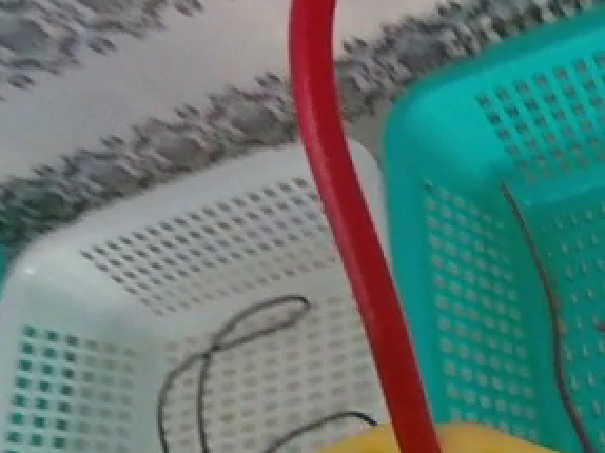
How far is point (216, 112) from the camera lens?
0.527 meters

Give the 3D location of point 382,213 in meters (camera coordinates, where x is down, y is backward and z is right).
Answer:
(-0.007, -0.412, 0.040)

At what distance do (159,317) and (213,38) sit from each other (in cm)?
20.6

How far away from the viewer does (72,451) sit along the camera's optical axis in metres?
0.531

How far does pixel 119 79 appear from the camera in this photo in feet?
1.627

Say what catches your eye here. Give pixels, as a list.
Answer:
- red cable [317,41]

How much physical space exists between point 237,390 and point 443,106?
23.0 centimetres

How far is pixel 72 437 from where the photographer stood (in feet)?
1.754

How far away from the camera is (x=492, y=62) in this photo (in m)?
0.406

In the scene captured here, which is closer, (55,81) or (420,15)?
(420,15)

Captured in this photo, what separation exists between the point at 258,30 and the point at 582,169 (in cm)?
19.8

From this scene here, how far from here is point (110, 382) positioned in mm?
562

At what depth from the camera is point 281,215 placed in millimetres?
491

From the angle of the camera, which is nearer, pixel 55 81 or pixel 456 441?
pixel 456 441

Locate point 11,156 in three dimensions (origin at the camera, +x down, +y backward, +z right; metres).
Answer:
(-0.047, -0.566, -0.187)

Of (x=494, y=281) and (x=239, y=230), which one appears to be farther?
(x=239, y=230)

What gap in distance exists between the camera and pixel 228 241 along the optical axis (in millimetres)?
514

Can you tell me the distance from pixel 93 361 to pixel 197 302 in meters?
0.073
